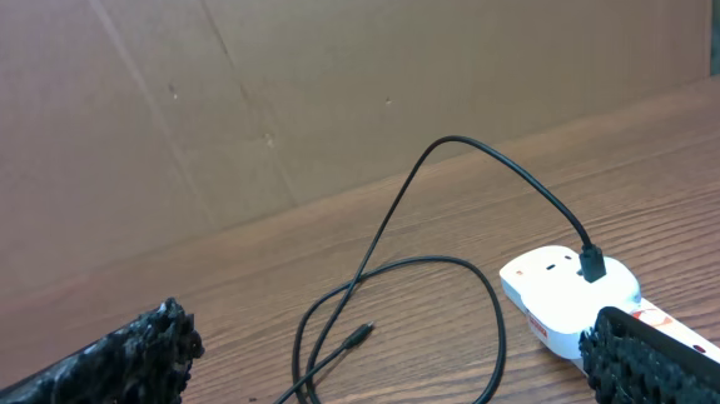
does the tool need to go right to center on the white adapter @ <560, 302>
Yes.
Can you tell how far the white adapter @ <560, 302> is from the camera?
It's 10.3 inches away.
